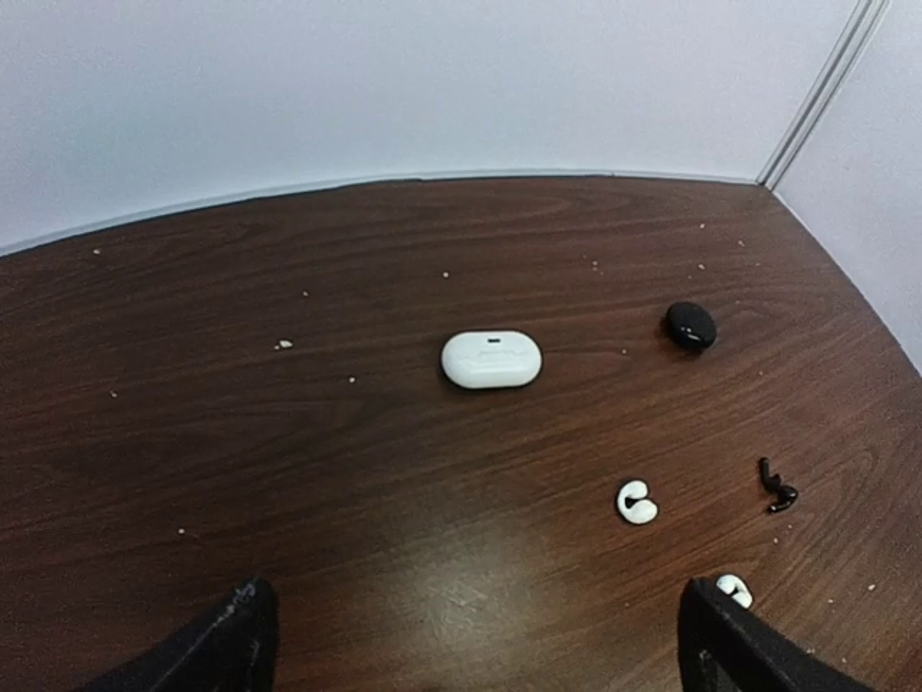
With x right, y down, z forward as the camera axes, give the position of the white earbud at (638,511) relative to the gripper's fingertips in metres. [0.102, 0.041, 0.189]
